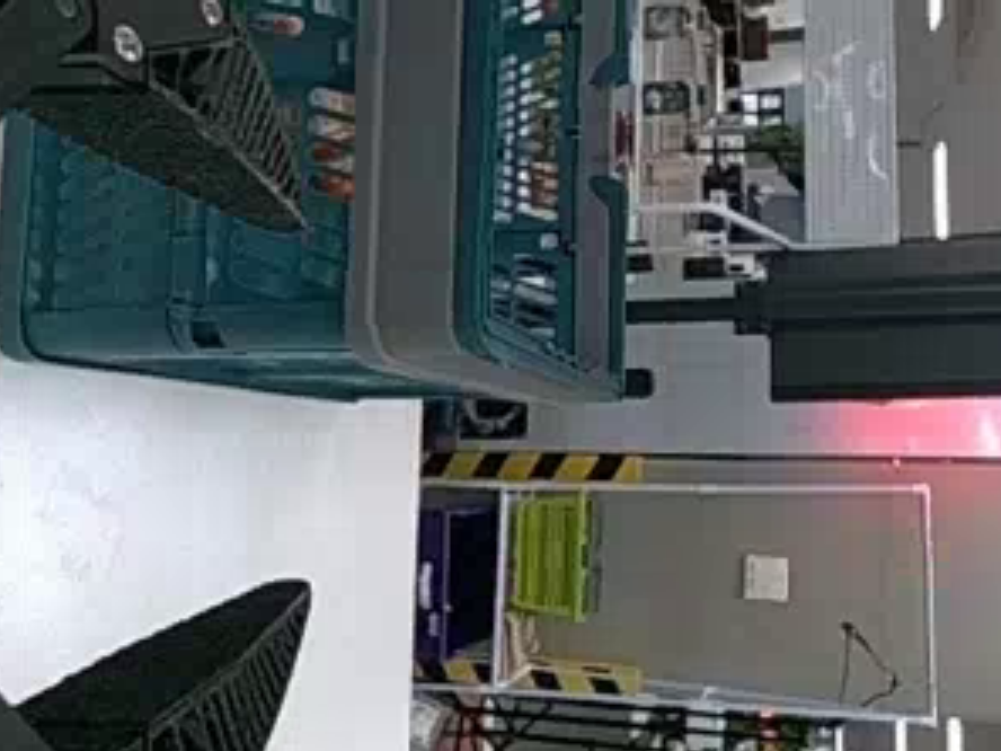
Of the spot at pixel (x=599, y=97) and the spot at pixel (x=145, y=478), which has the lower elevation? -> the spot at pixel (x=145, y=478)
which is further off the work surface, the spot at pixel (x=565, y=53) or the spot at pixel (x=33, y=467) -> the spot at pixel (x=565, y=53)
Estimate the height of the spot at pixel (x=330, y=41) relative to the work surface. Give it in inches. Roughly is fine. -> about 6 in
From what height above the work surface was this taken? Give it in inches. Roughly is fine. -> about 14 in
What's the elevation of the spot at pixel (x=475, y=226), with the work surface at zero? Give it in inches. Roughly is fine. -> about 10 in
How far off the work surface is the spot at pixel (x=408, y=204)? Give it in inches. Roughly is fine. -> about 8 in
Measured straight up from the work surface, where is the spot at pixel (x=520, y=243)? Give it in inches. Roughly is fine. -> about 6 in
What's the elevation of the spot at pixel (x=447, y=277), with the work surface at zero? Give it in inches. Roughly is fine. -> about 9 in
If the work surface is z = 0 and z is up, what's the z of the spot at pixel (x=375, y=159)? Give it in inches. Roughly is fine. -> about 8 in
